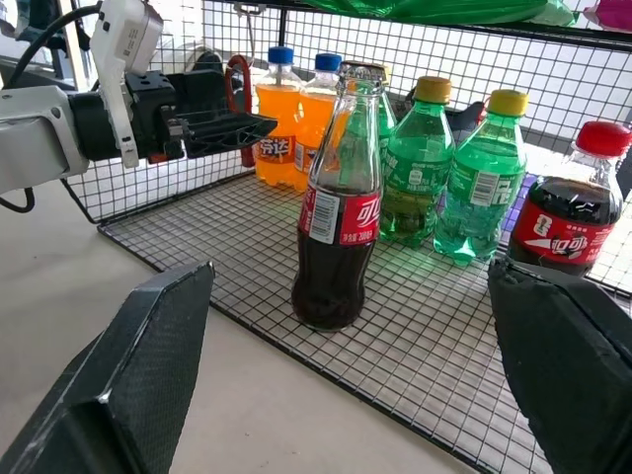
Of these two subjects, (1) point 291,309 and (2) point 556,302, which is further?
(1) point 291,309

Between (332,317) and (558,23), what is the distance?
211 millimetres

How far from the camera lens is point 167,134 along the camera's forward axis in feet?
0.916

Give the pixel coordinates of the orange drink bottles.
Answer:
(281, 118)

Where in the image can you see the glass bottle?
[338,197]

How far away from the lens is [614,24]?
165mm

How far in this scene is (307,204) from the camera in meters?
0.258

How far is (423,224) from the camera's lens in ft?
1.245

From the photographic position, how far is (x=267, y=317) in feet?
0.976

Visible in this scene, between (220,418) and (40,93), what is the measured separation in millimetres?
239

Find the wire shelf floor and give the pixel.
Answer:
[416,346]

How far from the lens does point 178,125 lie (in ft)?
0.925

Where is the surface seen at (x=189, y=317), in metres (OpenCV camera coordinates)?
(-0.027, 0.018, 0.086)

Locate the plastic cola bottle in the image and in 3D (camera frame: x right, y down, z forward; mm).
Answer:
[561, 229], at (173, -4, 269)

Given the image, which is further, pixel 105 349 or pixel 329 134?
pixel 329 134

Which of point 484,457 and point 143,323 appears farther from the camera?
point 484,457

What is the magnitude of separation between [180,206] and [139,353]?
1.284 ft

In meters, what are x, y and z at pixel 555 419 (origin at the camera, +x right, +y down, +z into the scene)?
(0.045, 0.034, 0.072)

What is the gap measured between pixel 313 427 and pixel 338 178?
0.150 meters

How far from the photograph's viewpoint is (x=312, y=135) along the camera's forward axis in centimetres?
43.7

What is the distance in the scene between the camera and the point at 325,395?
24.5 cm
